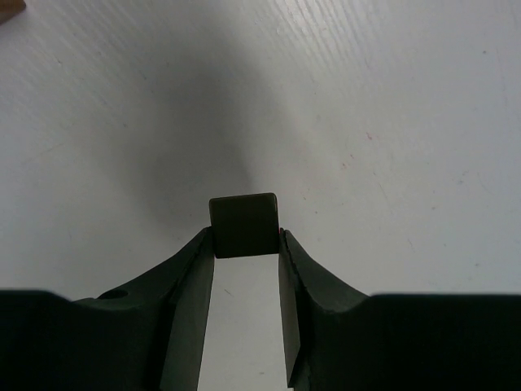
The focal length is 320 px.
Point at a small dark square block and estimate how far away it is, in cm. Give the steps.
Position in the image: (242, 225)
Endpoints: (212, 229), (277, 222)
Size in pixels = sqrt((277 - 212)^2 + (229 - 222)^2) = 65 px
True size: about 2.9 cm
Depth = focal length * true size / size in pixels = 320 * 2.9 / 65 = 14.3 cm
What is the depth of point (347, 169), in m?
0.191
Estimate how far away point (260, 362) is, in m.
0.303
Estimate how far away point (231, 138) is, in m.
0.173
